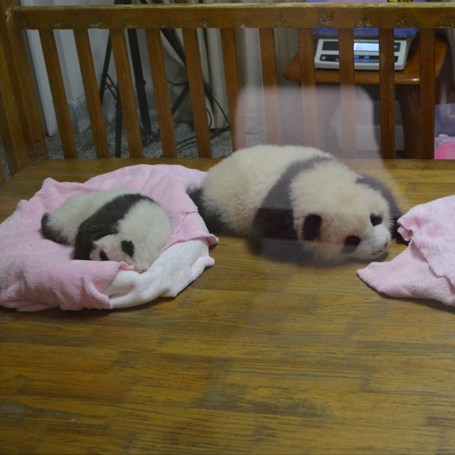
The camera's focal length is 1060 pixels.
The white and black panda cub near x=297, y=205 to pixel x=412, y=70, how far? [m] Reply in plain English. roughly 0.8 metres
I'd like the distance from the camera to the wooden table near x=400, y=81. [m] Reply in plain English. Roughly 3.3 metres from the viewpoint.
Determine whether the white and black panda cub near x=297, y=205 or the white electronic device near x=360, y=54 is closer to the camera. Reply in plain English. The white and black panda cub, by the look of it.
What's the z-distance of pixel x=265, y=66 from the camera? [m] Reply in plain English. Depth: 3.3 metres.
please estimate depth for pixel x=197, y=326
[m] Reply in plain English. About 2.7 metres from the camera.
